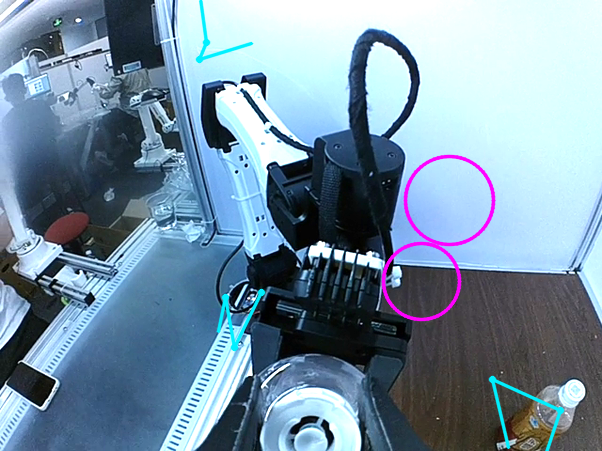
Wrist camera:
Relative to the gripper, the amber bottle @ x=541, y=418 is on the right.
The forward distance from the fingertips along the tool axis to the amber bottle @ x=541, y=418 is 8.4 centimetres.
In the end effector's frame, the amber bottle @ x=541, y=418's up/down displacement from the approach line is 23.6 centimetres down.
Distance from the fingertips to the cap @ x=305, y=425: 1.2 centimetres.
